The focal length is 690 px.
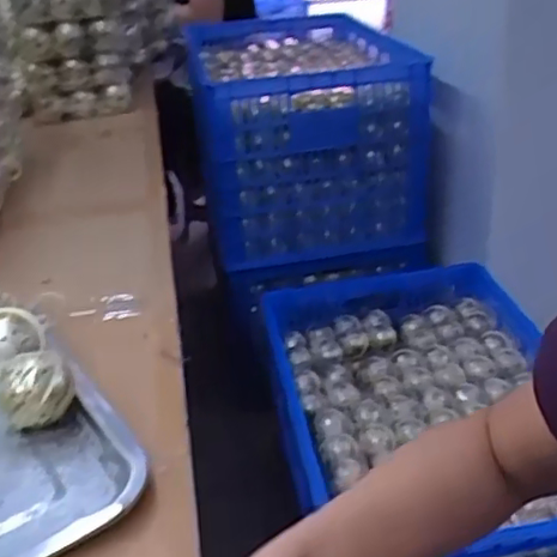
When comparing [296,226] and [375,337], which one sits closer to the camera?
[375,337]

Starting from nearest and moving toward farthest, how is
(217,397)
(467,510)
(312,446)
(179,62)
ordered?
(467,510) → (312,446) → (217,397) → (179,62)

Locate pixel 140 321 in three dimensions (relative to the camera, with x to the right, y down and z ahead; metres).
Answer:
(-0.130, 0.041, 0.652)

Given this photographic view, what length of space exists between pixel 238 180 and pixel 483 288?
57.7 cm

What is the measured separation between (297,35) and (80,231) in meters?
1.451

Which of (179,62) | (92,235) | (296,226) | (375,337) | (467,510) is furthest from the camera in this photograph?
(179,62)

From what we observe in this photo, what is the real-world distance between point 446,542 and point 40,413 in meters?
0.291

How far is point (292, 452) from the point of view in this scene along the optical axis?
123.2 cm

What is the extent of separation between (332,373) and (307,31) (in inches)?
47.88

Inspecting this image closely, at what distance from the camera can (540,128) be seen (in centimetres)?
141.4

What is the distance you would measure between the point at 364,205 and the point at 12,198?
31.56 inches

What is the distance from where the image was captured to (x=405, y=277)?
4.864 ft

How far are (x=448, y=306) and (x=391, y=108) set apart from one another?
1.437 feet

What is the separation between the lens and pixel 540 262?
4.828 feet

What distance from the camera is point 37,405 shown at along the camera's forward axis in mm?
501

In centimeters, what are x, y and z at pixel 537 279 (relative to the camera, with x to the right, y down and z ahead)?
(56.3, 0.3, 149.1)

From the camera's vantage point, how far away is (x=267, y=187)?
58.59 inches

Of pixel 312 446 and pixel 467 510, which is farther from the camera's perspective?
pixel 312 446

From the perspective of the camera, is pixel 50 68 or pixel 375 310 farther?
pixel 375 310

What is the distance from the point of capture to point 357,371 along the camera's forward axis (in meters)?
1.342

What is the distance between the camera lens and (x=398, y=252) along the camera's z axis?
1.606m

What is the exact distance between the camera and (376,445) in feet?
3.637

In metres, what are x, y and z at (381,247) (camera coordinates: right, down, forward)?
(0.240, -0.073, 1.597)
